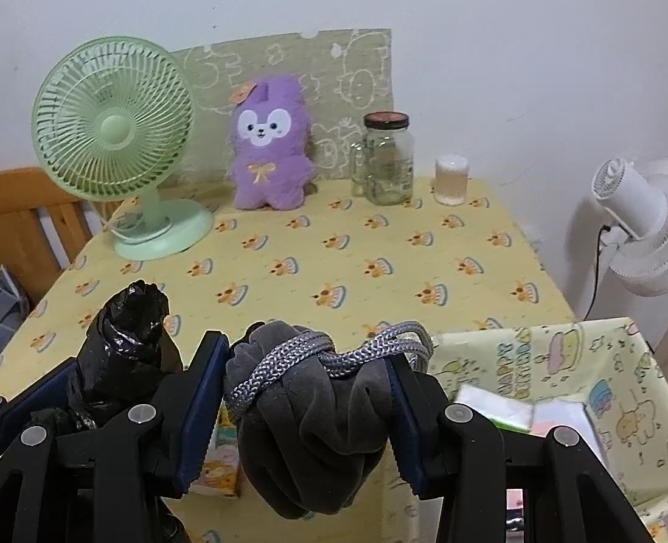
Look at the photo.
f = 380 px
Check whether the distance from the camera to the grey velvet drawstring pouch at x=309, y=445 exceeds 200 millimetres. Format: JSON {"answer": false}
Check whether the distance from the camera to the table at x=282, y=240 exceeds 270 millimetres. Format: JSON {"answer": true}
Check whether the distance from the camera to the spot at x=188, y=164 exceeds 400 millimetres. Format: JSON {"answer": true}
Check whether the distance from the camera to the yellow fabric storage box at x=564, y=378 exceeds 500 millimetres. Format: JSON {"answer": false}
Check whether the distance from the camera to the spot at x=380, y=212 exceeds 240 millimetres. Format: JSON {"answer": true}
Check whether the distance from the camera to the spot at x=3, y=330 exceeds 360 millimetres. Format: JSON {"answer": true}
